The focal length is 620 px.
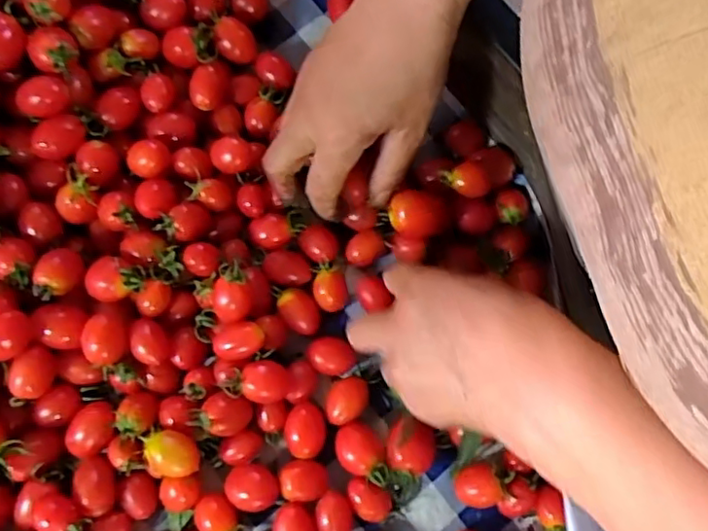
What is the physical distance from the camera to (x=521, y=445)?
10.60 inches

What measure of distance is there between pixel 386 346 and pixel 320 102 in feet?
0.439

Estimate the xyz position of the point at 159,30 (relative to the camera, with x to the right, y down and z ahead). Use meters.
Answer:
(-0.127, -0.153, 0.403)

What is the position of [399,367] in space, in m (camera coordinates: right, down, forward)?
(0.023, 0.052, 0.313)

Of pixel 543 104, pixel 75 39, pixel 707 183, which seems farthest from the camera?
pixel 75 39

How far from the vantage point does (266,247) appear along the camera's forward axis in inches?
15.57

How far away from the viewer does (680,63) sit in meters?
0.175

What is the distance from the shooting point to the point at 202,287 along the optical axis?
37.1cm

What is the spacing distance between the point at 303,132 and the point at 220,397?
159 millimetres

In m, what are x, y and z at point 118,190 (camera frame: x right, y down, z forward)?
(-0.148, -0.047, 0.387)

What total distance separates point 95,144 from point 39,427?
171 millimetres

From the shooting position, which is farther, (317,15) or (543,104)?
(317,15)

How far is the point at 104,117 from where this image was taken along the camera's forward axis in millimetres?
384

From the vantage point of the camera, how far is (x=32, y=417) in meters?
0.362

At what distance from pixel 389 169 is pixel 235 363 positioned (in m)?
0.145

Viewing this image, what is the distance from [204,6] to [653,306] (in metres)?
0.346

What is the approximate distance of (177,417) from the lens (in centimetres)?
36.4

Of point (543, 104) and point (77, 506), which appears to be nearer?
point (543, 104)

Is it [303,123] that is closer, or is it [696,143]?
[696,143]

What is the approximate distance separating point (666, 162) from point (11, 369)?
0.341m

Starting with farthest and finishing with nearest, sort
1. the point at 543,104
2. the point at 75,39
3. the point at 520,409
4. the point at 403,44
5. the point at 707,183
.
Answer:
the point at 75,39 → the point at 403,44 → the point at 520,409 → the point at 543,104 → the point at 707,183

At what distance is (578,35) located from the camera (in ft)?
0.677

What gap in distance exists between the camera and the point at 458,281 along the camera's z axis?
0.998ft
